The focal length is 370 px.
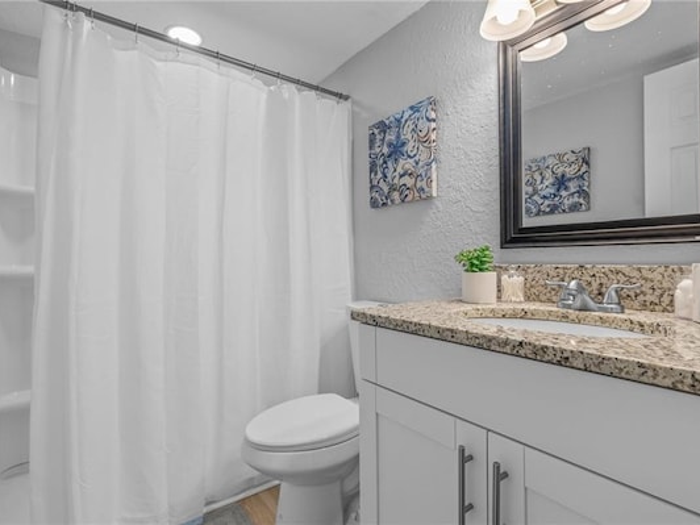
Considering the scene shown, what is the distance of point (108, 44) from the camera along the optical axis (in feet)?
4.26

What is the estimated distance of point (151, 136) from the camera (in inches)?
54.7

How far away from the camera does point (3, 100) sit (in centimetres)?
156

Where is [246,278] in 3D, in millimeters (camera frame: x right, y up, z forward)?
(-463, -70, 1629)

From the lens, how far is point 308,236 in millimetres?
1814

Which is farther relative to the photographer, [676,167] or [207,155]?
[207,155]

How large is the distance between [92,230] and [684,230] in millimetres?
1754

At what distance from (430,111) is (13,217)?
1883 millimetres

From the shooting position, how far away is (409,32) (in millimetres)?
1648

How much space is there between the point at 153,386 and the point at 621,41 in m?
1.87

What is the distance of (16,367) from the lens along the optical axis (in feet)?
5.31

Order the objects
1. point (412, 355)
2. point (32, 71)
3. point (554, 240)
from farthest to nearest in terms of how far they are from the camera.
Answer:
point (32, 71) → point (554, 240) → point (412, 355)

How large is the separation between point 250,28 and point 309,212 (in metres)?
0.89

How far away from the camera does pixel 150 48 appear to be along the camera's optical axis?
142 cm

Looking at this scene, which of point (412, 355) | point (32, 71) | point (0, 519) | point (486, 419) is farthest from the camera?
point (32, 71)

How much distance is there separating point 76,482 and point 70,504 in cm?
8

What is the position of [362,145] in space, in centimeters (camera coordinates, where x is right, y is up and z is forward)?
(6, 62, 194)

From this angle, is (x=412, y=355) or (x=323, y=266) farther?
(x=323, y=266)

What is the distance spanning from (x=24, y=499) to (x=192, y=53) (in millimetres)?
1960

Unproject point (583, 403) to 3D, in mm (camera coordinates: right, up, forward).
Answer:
(358, -216, 565)

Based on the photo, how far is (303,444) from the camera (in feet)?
3.90

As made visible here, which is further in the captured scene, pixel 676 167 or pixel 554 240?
pixel 554 240

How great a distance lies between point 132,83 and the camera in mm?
1363
